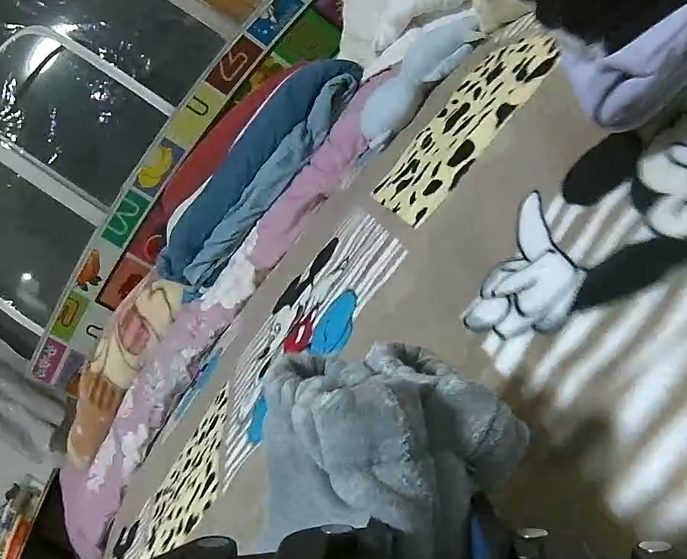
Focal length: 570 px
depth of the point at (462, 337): 30 centimetres
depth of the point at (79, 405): 128 centimetres
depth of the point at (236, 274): 109 centimetres
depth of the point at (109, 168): 151 centimetres
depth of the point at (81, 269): 152 centimetres
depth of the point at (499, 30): 73 centimetres
